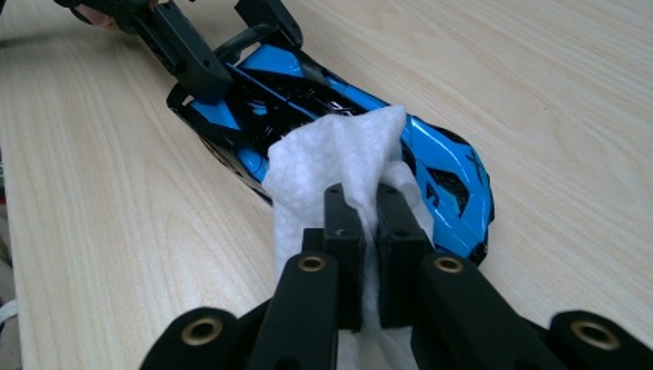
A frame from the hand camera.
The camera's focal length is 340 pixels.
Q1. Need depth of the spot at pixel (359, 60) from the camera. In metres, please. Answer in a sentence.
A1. The distance from the camera to the spot at pixel (359, 60) is 0.206 m.

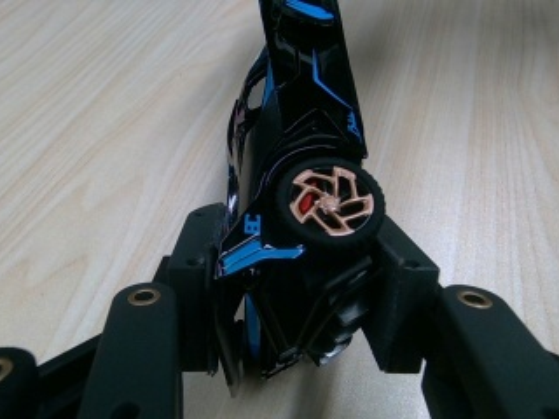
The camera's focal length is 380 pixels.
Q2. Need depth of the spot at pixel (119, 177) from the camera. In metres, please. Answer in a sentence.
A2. The distance from the camera to the spot at pixel (119, 177) is 0.162 m.

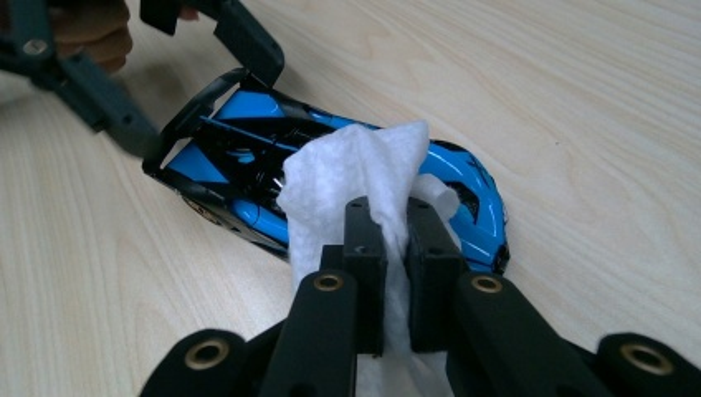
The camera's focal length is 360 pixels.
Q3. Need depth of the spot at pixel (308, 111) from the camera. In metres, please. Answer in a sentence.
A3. The distance from the camera to the spot at pixel (308, 111) is 0.160 m.

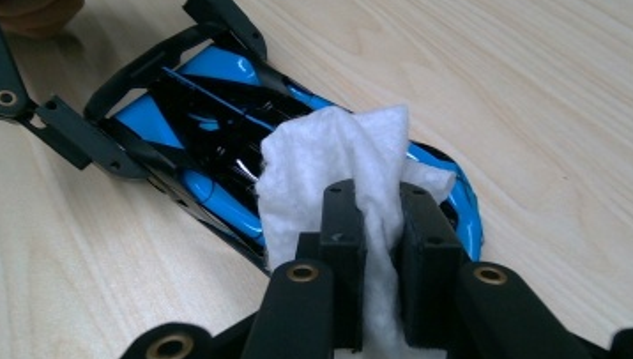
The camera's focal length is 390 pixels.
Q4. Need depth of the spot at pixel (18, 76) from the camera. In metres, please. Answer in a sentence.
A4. The distance from the camera to the spot at pixel (18, 76) is 0.128 m.

